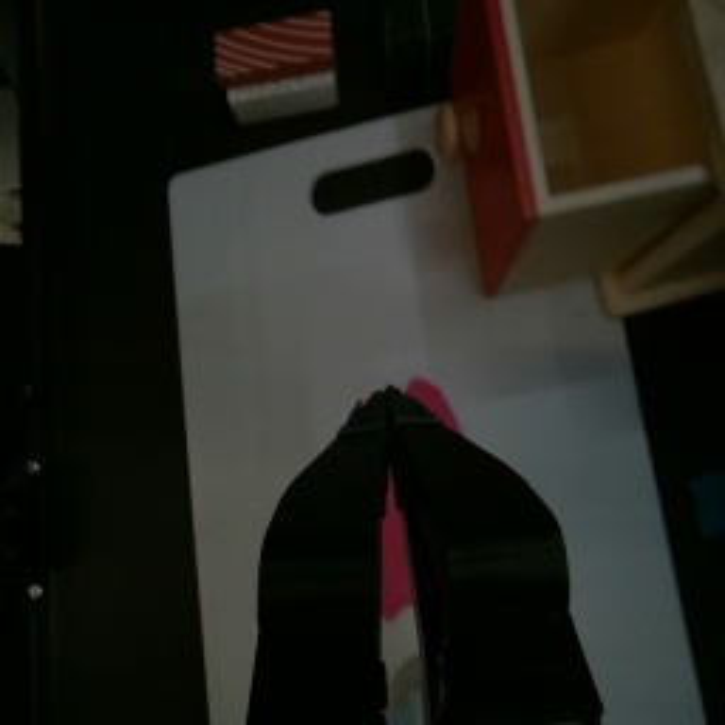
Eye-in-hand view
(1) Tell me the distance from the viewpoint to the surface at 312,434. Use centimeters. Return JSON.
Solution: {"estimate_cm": 28.1}
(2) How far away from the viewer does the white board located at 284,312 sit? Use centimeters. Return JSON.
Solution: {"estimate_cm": 29.3}
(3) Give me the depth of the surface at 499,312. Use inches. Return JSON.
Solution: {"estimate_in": 11.1}
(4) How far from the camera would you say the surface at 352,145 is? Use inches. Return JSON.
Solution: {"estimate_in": 12.0}
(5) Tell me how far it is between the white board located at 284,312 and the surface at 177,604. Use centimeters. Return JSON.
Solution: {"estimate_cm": 15.3}
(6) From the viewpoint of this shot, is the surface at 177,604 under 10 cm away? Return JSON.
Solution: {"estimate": false}
